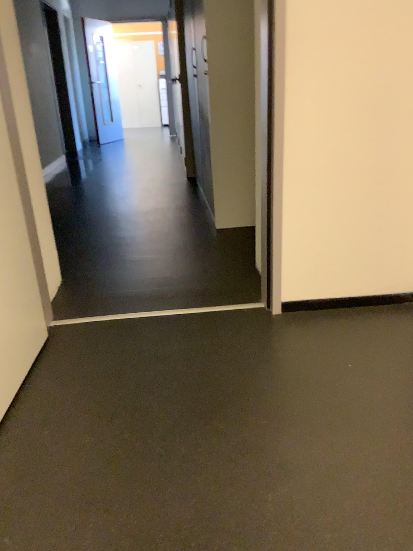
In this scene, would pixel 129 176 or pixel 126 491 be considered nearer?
pixel 126 491

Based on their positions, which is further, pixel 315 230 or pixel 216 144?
pixel 216 144

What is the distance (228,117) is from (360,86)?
1.36m

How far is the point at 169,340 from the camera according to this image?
70.3 inches

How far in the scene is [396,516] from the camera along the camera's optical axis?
1.03 meters

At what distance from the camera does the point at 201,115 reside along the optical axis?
2960 mm

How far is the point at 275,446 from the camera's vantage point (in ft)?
4.06

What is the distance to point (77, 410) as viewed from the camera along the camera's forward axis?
142cm

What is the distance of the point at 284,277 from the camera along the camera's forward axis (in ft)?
6.27

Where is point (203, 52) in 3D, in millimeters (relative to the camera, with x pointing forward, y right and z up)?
(2782, -18, 1305)

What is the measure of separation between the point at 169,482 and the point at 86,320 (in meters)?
0.93

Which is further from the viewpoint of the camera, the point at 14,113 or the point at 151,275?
the point at 151,275

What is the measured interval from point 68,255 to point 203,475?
6.24 feet

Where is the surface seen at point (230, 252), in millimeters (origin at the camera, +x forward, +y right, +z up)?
(2677, 134, 127)

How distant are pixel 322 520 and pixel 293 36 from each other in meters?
1.44

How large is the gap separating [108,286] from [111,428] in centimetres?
105

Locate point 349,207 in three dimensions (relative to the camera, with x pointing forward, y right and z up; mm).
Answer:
(1825, 548, 259)

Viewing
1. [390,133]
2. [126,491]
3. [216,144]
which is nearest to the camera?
[126,491]

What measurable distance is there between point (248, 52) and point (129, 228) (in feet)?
4.38

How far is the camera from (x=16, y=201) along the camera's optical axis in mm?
1574

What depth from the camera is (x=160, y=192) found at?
13.7 ft

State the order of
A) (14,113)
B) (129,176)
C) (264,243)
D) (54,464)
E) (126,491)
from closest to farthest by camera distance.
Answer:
(126,491)
(54,464)
(14,113)
(264,243)
(129,176)

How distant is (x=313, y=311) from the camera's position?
1.96 metres
